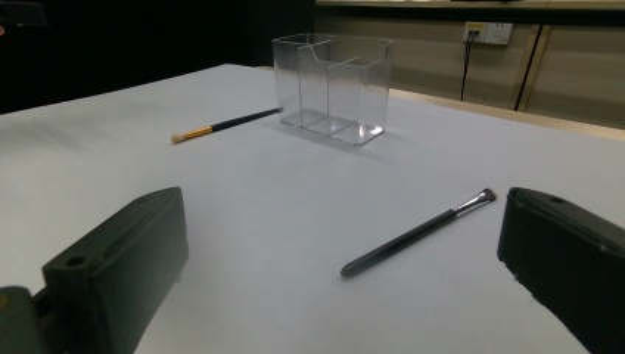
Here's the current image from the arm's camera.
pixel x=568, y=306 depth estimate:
2.6 inches
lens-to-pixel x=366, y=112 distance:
13.2 inches
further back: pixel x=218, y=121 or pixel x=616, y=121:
pixel x=616, y=121
